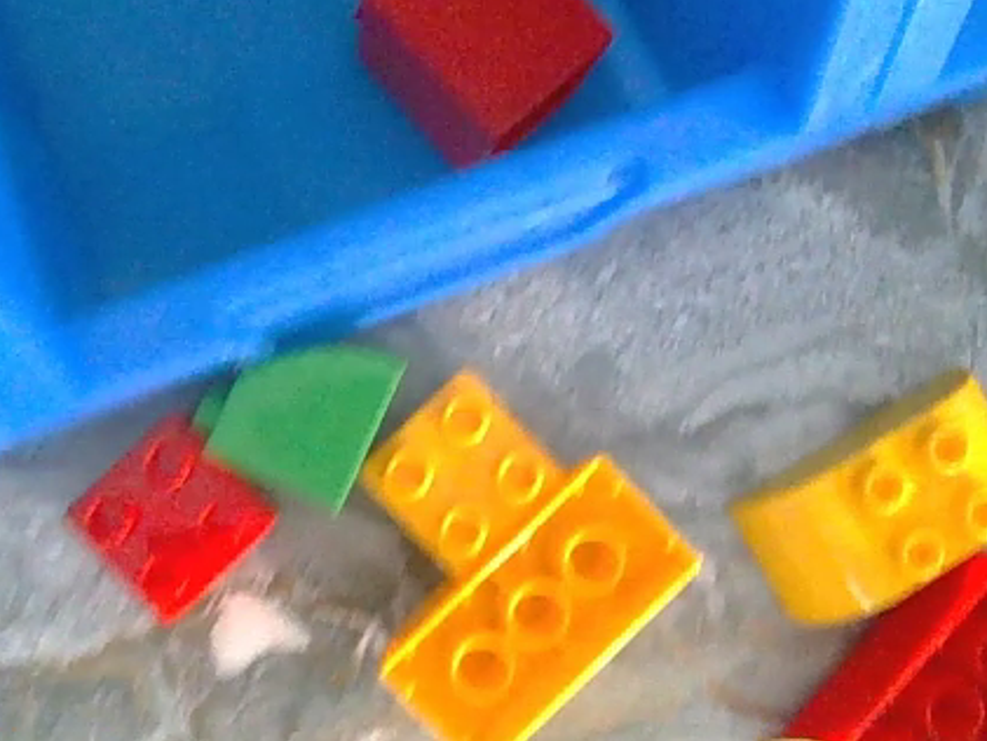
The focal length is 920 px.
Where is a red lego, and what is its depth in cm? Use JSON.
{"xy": [484, 17], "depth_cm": 17.3}
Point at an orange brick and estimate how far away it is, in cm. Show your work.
Pixel: (538, 603)
Edges: (424, 724), (649, 504)
Size in the image = sqrt((649 - 424)^2 + (724 - 504)^2) = 315 px
Real size: about 6.4 cm
Distance from the camera = focal length * real size / size in the image = 920 * 6.4 / 315 = 18.7 cm
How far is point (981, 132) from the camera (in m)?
0.21
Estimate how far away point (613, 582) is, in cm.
19.0
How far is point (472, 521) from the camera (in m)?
0.19
